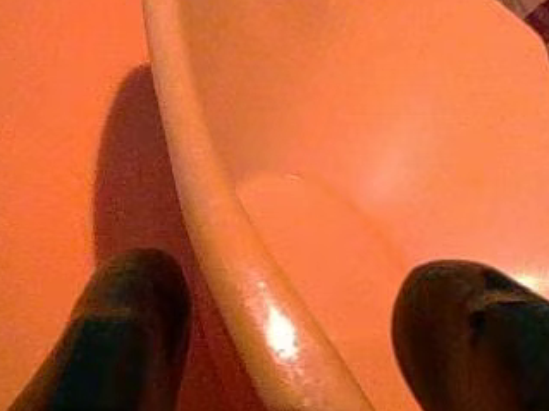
### Can you measure the spot at (14, 45) to the spot at (329, 198), in centimetres? Answer in a sentence.
I get 10.6cm.

### How far is the spot at (339, 174) from the spot at (61, 124), in centimetres? Tell me briefly.
About 10.2cm, straight-line.

### From where the camera stands, is the spot at (14, 45) or the spot at (339, 174) closer? Answer in a sentence.
The nearer one is the spot at (14, 45).

### For this image, determine the depth of the spot at (61, 124). [centimetres] Tell me briefly.
Close to 14.0cm.

### Can you measure the spot at (124, 133) to the spot at (145, 263), in centimetres? Tell me briefly.
Approximately 6.2cm.

### Is it the spot at (124, 133) or the spot at (145, 263) that's farther from the camera? Answer in a sentence.
The spot at (124, 133) is the farther one.

### Camera-to-spot at (329, 198) range, in centimetres? Answer in a sentence.
The depth is 21.3cm.

### So how far away from us is the spot at (185, 35) in this picture, in centimetres? Tell me briefly.
Depth: 9.2cm.

